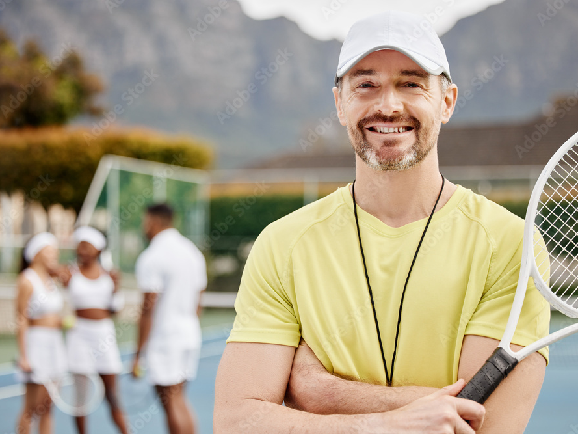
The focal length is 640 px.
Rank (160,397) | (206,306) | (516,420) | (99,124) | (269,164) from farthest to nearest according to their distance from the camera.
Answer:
(269,164)
(99,124)
(206,306)
(160,397)
(516,420)

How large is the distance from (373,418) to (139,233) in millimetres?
9380

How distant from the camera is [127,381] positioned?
796 cm

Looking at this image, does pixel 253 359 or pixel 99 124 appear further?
pixel 99 124

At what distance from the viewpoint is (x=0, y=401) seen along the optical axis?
291 inches

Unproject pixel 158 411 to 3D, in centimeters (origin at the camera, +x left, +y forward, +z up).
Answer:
(145, 709, -215)

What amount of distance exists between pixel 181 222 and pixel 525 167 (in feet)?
63.4

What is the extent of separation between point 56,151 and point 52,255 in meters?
16.4

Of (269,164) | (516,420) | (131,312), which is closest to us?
(516,420)

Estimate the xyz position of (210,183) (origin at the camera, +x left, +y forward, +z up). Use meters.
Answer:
(2.11, 17.28, 0.90)

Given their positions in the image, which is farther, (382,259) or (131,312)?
(131,312)

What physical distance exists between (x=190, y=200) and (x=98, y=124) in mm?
9167

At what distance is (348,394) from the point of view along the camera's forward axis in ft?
5.34

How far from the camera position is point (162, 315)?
5.22 m

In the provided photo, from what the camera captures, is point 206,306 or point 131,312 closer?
point 131,312

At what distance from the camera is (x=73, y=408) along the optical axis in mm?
5751

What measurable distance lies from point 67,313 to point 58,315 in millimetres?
4451

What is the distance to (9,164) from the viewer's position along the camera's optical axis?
21.9m

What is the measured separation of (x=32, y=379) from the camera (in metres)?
5.23

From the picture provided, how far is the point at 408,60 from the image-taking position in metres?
1.71

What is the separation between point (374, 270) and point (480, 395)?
0.42m

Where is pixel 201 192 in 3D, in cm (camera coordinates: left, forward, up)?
(191, 1388, 54)

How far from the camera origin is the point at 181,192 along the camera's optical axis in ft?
41.9
